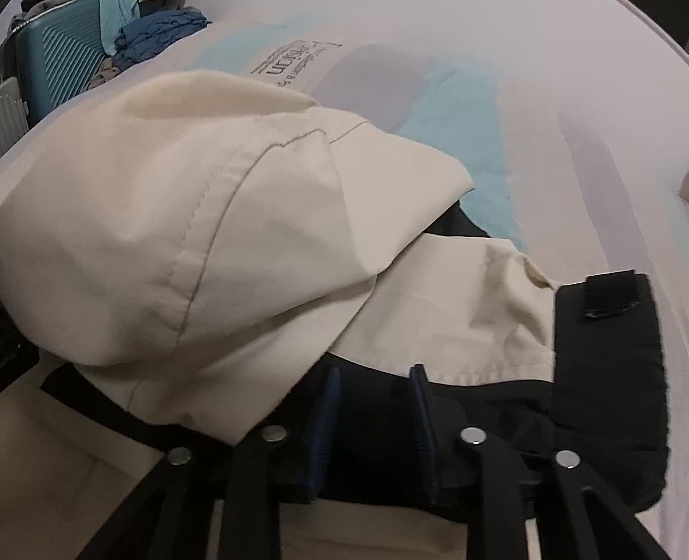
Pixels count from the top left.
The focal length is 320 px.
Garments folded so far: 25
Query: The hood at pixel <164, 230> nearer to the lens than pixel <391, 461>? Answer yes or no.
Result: yes
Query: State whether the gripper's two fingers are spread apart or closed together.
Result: The gripper's two fingers are spread apart.
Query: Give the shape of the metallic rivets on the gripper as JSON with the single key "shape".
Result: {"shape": "round"}
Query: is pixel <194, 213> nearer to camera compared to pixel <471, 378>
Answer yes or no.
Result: yes
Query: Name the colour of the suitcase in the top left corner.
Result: Teal blue
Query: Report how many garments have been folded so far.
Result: So far, 25 garments have been folded.
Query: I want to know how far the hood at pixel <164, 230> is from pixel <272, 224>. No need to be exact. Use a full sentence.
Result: The segment joining the hood at pixel <164, 230> and pixel <272, 224> has a length of 0.03 m.
